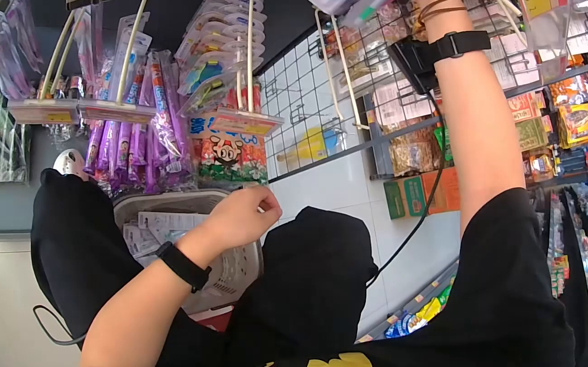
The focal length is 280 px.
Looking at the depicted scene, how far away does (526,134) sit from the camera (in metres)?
0.930

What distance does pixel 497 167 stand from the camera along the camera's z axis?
21.0cm

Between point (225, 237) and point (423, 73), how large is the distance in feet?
0.907

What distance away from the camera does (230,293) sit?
0.633m

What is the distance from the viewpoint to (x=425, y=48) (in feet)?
0.831

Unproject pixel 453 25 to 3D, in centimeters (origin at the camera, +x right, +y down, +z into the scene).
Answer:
(15.1, -16.0, 21.1)

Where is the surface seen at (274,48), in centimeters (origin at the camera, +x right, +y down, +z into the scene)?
(-6.6, -36.2, 69.5)

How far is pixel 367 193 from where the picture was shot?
4.967 feet

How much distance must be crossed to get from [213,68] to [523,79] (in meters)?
0.464

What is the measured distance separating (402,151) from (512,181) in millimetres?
1318

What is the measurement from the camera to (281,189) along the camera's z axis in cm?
196.7

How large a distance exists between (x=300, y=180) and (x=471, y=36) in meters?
1.606

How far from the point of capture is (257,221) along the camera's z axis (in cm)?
32.0

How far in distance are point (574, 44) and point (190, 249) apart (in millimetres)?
549

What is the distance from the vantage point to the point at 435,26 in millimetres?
230

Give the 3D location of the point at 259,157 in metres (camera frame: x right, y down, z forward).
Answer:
(-0.084, -0.062, 0.676)

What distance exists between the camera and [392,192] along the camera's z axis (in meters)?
1.509
